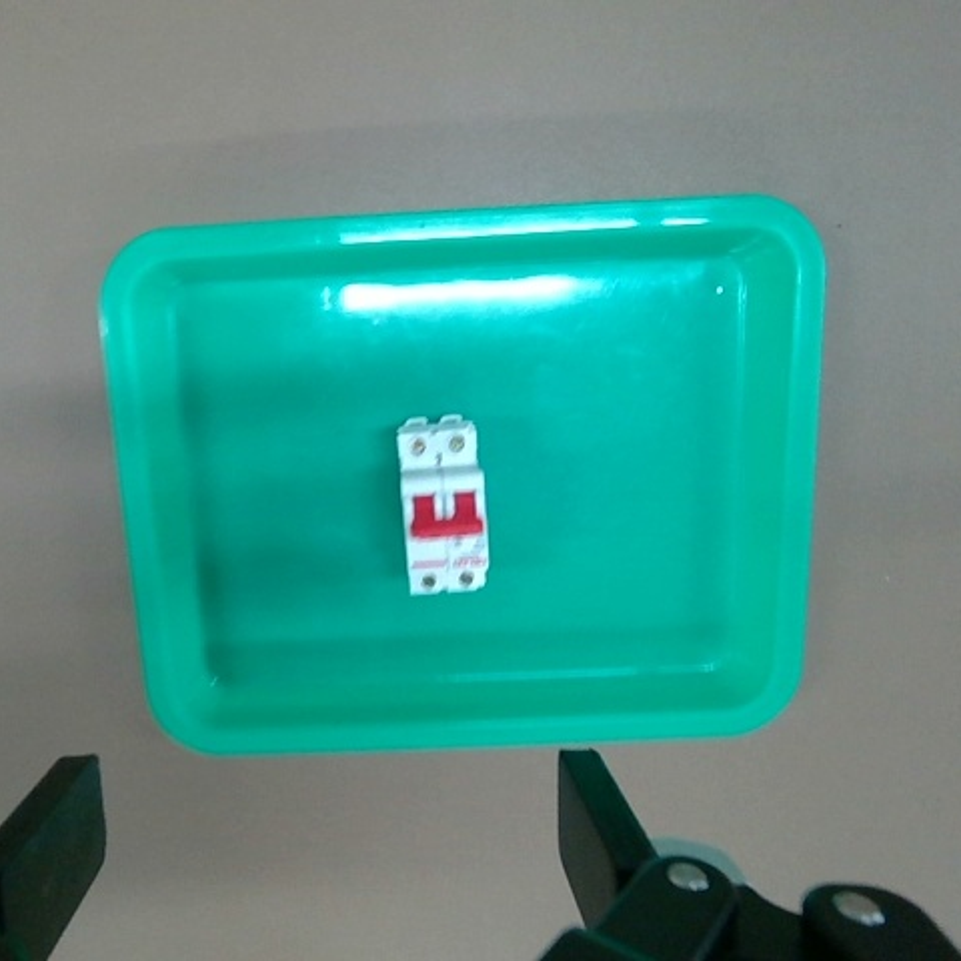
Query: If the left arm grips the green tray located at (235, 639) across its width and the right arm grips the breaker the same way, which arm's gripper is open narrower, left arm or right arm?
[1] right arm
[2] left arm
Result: 1
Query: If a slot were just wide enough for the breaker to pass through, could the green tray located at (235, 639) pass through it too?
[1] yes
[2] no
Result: 2
